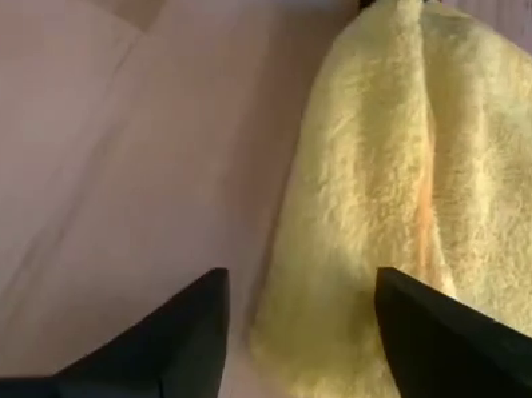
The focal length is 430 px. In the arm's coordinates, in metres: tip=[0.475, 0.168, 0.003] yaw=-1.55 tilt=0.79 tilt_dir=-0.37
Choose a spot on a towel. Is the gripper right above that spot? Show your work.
Towel: at (481, 179)
Where the gripper would land: (305, 286)
Offset right in the picture ≈ 0.057 m
Offset up in the picture ≈ 0.035 m
Picture right, in the arm's axes = (cos(yaw), sin(yaw)) = (cos(-1.55), sin(-1.55)) = (0.021, -1.000)
Picture up, in the arm's axes = (-sin(yaw), cos(yaw)) = (1.000, 0.021)
Move = offset right × picture right + offset up × picture up = 0.057 × (0.021, -1.000) + 0.035 × (1.000, 0.021) = (0.036, -0.056) m
Target = tip + move = (0.475, 0.168) + (0.036, -0.056) = (0.511, 0.112) m
Length of the move = √(0.036² + (-0.056)²) = 0.067 m
Lined up (within 0.02 m)? 0.067 ≥ 0.02, so no
